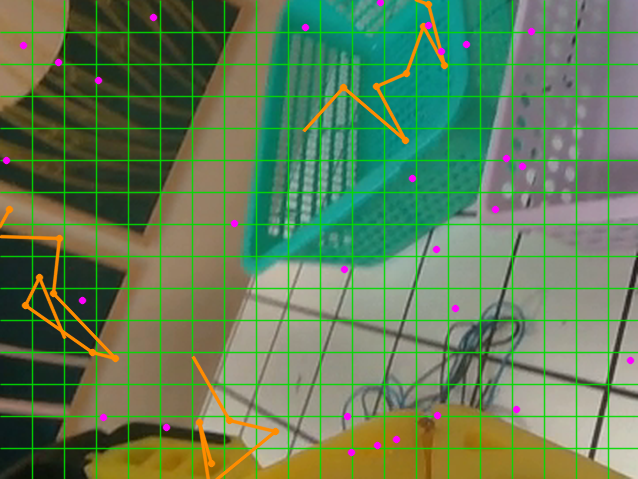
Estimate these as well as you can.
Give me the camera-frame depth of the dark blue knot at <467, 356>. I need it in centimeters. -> 46.8 centimetres
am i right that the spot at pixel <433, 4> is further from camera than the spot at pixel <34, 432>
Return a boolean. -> False
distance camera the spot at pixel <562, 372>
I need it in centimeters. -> 39.4 centimetres
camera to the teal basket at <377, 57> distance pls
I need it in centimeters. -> 73.7 centimetres
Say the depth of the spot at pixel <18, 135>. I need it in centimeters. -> 77.9 centimetres
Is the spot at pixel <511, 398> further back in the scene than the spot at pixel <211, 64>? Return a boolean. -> False
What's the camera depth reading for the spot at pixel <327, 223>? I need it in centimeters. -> 47.7 centimetres
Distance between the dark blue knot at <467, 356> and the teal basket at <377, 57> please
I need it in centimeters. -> 38.6 centimetres
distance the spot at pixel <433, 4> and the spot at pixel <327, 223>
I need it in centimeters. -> 31.8 centimetres
